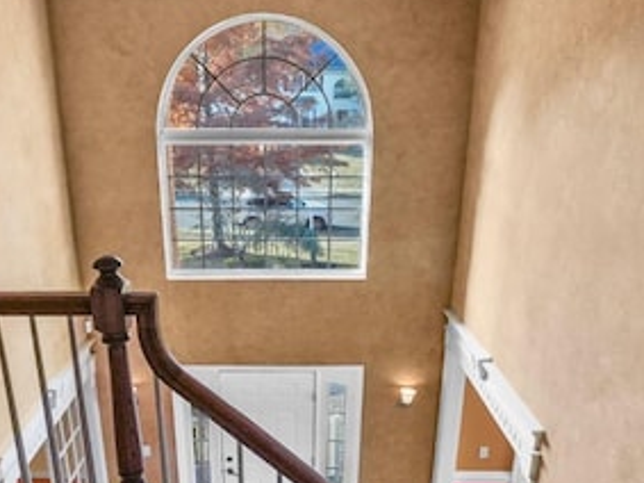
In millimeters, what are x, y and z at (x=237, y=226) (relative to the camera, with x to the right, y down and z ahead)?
(-711, -100, 5086)

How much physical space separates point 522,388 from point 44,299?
113 inches

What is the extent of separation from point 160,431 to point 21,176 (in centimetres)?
292

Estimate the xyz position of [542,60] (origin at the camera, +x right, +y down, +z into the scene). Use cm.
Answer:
(116, -94, 347)

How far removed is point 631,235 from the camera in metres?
2.51

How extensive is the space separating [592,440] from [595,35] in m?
1.77

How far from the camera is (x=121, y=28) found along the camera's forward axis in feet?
14.8

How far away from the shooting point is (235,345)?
17.0ft

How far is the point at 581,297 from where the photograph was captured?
114 inches

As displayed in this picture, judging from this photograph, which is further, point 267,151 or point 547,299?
point 267,151

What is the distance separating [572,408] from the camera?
2.92 meters

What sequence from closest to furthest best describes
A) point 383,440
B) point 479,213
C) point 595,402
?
point 595,402 < point 479,213 < point 383,440

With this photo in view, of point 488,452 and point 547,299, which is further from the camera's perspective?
point 488,452

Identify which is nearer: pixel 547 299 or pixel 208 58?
pixel 547 299

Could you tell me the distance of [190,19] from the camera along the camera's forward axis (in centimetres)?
455

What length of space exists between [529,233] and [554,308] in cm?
54

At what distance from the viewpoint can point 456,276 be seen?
503cm

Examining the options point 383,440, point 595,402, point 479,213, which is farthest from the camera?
point 383,440

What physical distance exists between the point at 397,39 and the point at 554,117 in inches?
67.2

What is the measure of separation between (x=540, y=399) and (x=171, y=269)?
120 inches

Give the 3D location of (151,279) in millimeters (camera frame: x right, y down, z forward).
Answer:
(-1424, 329, 4989)

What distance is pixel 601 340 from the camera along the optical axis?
2.69 m

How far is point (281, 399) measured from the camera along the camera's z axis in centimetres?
531
